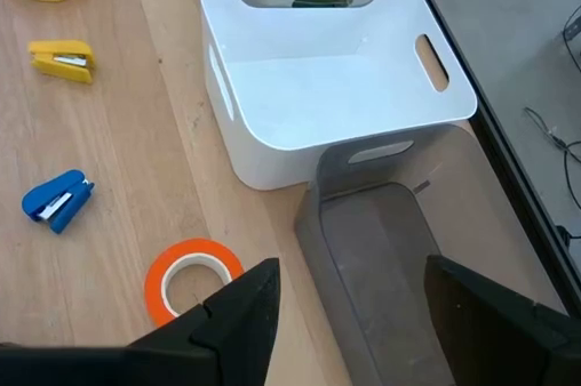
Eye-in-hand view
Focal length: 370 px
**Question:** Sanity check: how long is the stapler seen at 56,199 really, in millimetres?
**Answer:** 39 millimetres

